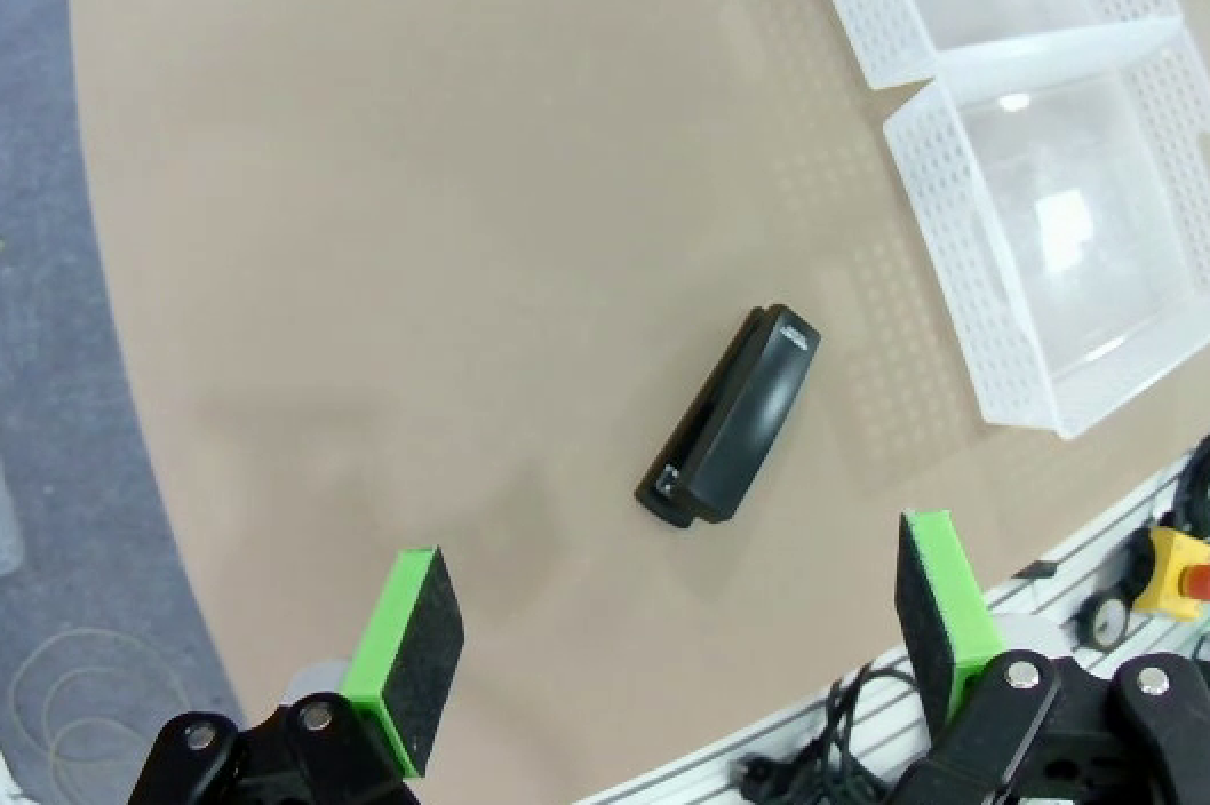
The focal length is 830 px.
The stapler at (x=730, y=419): how long?
(A) 44.2 centimeters (B) 6.2 centimeters (C) 23.0 centimeters (D) 12.0 centimeters
-> D
Give the depth of the stapler at (x=730, y=419) relative to the camera.
(A) 37.7 centimeters (B) 74.5 centimeters (C) 9.6 centimeters (D) 19.1 centimeters
-> A
